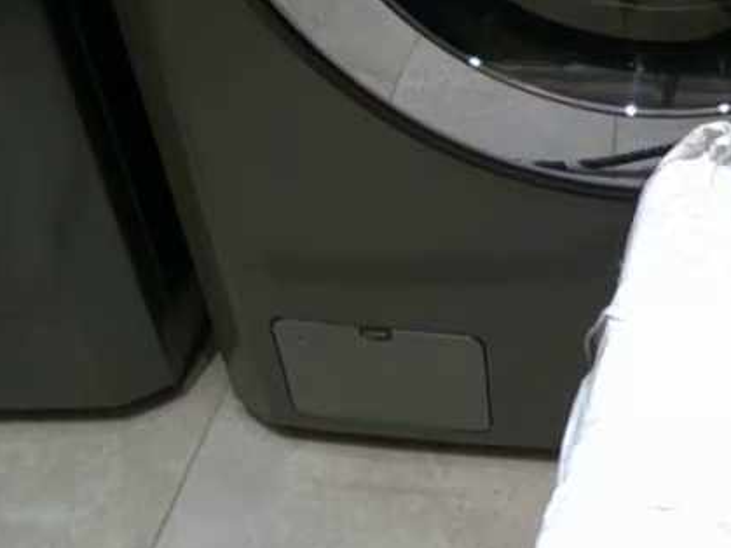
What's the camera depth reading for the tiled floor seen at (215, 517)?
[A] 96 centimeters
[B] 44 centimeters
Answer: [A] 96 centimeters
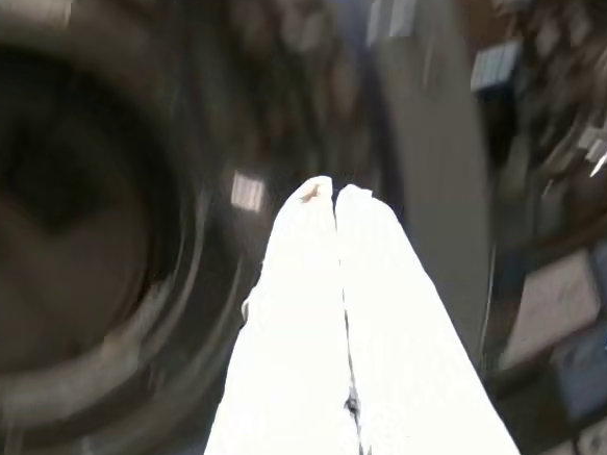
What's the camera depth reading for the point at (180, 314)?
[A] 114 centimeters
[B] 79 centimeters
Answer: [B] 79 centimeters
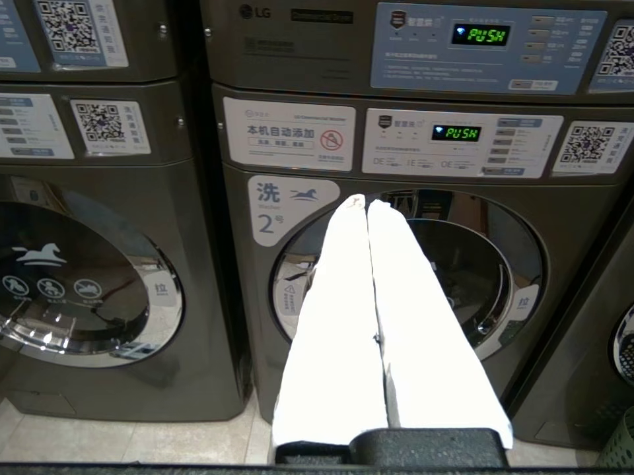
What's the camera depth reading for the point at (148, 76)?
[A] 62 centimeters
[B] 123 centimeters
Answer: [A] 62 centimeters
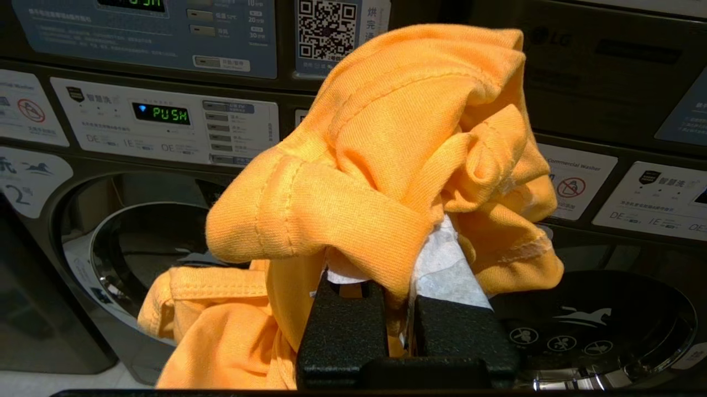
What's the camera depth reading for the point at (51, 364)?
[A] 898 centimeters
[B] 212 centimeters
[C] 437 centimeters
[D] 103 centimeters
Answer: [D] 103 centimeters
